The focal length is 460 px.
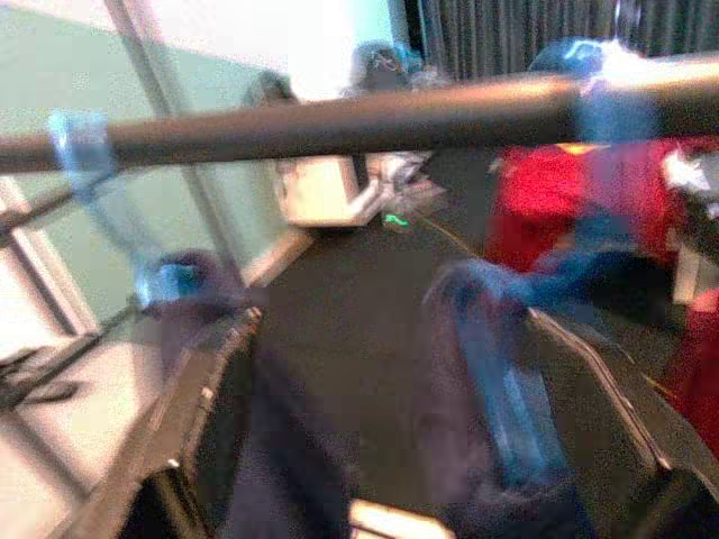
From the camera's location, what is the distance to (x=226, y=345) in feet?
0.286

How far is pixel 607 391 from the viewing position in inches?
3.05

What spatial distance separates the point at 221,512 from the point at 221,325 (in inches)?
1.36

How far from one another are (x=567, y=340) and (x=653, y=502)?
0.102ft

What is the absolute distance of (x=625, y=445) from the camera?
7.2cm

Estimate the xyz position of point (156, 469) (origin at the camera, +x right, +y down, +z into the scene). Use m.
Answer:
(-0.029, 0.030, 0.065)

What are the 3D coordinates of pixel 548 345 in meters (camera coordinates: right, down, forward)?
(0.041, 0.018, 0.099)

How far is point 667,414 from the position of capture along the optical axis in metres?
0.073

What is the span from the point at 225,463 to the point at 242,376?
0.65 inches

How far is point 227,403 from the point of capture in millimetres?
81

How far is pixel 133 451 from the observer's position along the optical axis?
69 millimetres

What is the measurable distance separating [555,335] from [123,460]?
8.3 cm

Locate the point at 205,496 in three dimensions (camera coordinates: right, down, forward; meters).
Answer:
(-0.024, 0.037, 0.070)

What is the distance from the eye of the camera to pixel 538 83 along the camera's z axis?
0.135 meters

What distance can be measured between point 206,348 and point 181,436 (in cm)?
2.0

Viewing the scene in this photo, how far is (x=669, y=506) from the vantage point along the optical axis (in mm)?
67

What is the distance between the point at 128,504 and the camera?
0.213 feet
